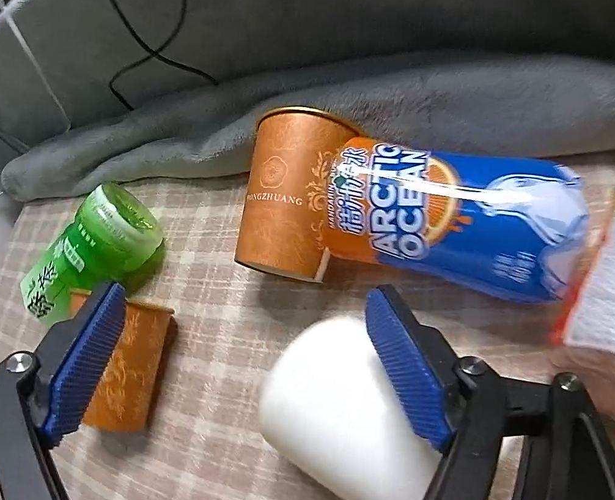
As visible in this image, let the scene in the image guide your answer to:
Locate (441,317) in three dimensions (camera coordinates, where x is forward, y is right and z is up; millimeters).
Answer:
(197, 74, -38)

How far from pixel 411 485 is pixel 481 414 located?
0.056 meters

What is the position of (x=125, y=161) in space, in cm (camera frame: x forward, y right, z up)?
(30.2, -16.2, 7.6)

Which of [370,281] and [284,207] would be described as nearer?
[284,207]

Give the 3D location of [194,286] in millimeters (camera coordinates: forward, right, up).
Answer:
(258, -79, -27)

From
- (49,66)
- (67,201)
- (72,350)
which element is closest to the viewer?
(72,350)

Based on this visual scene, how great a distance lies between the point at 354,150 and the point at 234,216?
0.123 metres

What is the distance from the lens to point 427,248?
162 mm

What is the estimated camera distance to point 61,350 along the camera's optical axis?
0.237ft

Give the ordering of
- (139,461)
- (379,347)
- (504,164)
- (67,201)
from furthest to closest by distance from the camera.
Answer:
(67,201), (139,461), (504,164), (379,347)

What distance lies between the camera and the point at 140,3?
0.609 ft

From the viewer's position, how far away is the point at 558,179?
13.7cm

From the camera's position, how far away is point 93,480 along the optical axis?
212 mm

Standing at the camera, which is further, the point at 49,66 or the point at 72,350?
the point at 49,66

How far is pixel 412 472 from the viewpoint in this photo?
0.348ft

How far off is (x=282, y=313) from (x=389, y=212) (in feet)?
0.323

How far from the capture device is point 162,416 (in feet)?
0.733

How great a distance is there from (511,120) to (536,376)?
137 millimetres

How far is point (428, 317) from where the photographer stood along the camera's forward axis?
199 millimetres

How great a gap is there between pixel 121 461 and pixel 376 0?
1.116ft

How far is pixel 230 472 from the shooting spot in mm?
195

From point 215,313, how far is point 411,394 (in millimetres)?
177

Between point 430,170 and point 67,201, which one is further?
point 67,201
